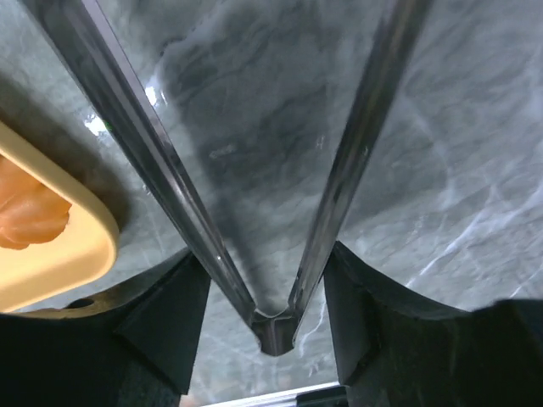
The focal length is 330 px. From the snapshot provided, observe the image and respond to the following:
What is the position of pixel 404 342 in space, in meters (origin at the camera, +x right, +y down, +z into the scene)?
(0.020, 0.023, 0.053)

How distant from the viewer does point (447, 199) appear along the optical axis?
14.0 cm

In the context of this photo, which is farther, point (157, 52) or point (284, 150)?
point (284, 150)

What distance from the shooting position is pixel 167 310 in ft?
0.30

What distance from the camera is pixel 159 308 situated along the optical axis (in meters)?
0.09

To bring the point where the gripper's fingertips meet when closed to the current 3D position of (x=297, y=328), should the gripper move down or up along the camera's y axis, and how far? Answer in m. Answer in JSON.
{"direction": "down", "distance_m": 0.055}

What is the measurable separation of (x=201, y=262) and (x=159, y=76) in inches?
2.74

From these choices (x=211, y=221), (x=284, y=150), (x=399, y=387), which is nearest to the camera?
(x=399, y=387)

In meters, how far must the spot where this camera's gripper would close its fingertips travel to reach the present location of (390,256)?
0.07

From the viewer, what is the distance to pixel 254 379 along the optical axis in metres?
0.30

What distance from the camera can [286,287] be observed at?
0.602 feet

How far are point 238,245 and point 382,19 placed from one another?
105 millimetres

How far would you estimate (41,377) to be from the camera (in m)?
0.05

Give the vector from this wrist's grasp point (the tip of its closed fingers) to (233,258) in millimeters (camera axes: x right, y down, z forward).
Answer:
(-16, 9, 12)

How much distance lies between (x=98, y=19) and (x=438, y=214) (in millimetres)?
143

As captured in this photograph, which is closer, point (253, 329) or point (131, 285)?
point (131, 285)

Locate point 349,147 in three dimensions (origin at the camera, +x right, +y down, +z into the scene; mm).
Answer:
(25, -19, 117)

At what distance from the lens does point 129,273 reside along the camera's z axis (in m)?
0.16

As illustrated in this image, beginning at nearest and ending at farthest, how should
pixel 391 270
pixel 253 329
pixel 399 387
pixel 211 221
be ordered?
pixel 399 387, pixel 211 221, pixel 391 270, pixel 253 329

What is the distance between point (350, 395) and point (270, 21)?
104 millimetres

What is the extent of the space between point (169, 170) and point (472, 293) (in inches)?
7.70

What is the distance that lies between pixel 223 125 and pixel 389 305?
2.83 inches

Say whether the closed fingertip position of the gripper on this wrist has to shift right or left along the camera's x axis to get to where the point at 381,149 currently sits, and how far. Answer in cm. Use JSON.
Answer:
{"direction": "right", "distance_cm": 4.2}

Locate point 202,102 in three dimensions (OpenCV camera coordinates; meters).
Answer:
(-0.023, -0.030, 0.101)

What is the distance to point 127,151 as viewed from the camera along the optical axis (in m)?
0.10

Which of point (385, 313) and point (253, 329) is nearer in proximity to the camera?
point (385, 313)

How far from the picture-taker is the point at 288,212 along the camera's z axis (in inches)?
5.49
